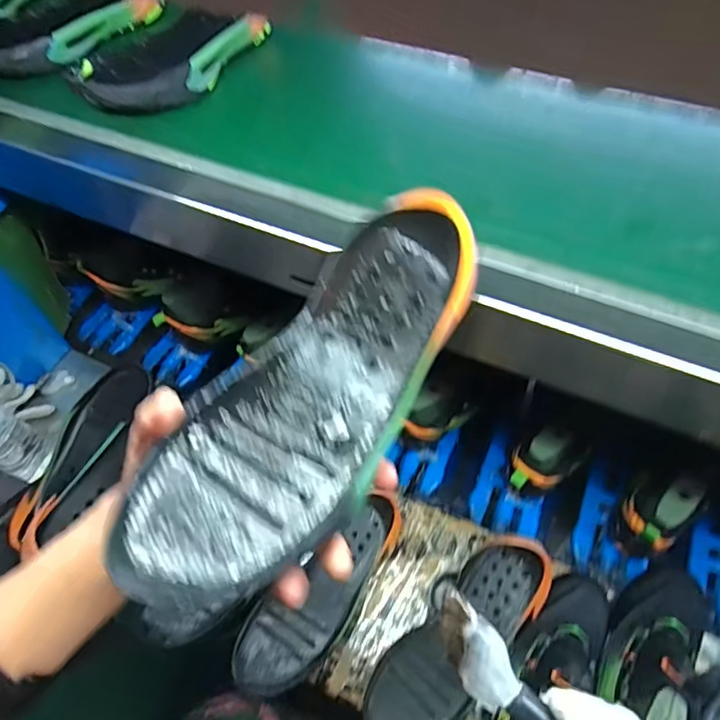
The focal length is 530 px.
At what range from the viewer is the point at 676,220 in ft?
1.424

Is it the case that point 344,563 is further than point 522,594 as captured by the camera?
No

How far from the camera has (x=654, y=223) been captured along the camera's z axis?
17.06 inches

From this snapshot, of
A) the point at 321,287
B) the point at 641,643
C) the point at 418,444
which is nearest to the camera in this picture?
the point at 321,287

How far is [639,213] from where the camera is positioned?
441 millimetres

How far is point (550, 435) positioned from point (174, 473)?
0.492 meters

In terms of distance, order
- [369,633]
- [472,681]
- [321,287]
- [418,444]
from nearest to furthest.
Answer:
[472,681] < [321,287] < [369,633] < [418,444]

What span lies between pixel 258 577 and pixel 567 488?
773mm

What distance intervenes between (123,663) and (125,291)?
822 mm

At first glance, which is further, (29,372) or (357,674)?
(29,372)

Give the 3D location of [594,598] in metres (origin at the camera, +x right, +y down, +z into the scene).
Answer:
(0.261, 0.266, 0.585)

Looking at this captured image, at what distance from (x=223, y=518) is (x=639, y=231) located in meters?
0.386

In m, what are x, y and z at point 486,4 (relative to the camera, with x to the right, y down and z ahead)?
(0.142, -0.399, 0.590)

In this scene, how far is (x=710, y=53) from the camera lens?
0.534 metres

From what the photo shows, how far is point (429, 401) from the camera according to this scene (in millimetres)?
675

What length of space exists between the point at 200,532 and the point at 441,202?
229 millimetres

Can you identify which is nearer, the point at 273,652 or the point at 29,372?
the point at 273,652

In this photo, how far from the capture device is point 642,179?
0.468 meters

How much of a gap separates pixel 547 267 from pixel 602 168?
14.6 centimetres

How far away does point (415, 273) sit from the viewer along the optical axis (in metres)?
0.336

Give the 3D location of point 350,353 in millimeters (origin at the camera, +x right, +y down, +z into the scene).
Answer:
(-6, -4, 308)

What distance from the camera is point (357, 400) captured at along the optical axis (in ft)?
0.979

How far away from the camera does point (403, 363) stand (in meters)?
0.309
